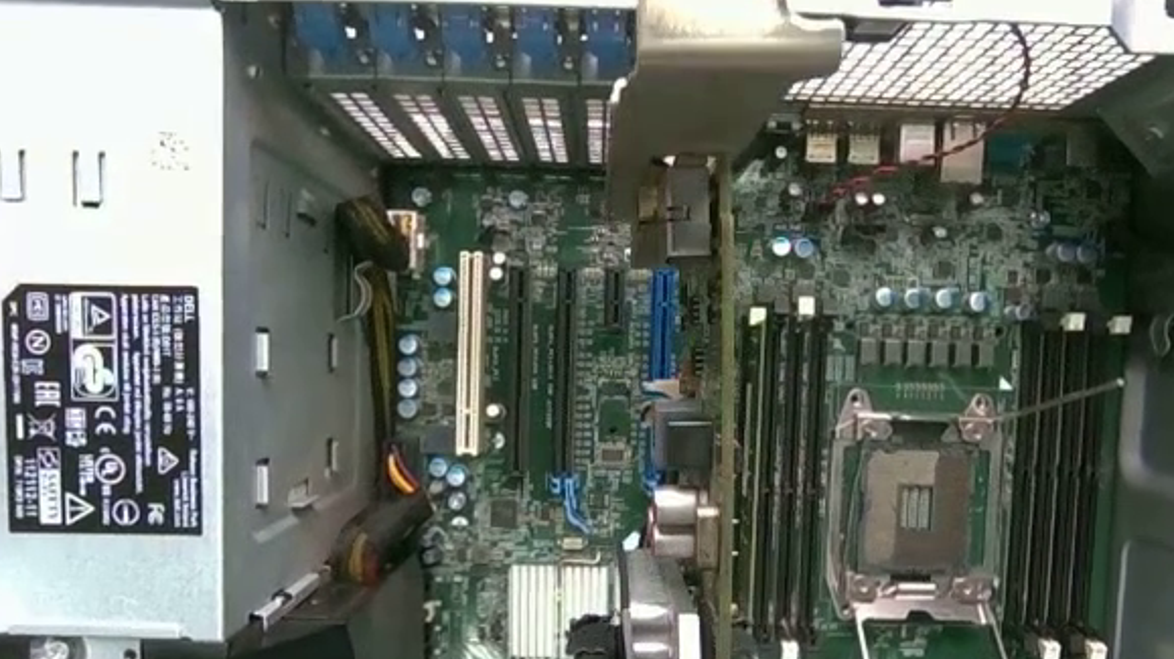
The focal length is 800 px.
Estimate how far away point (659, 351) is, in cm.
34.4
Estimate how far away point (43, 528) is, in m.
0.205
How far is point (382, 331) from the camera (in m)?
0.334
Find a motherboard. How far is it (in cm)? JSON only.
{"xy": [913, 295], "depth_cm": 34.3}
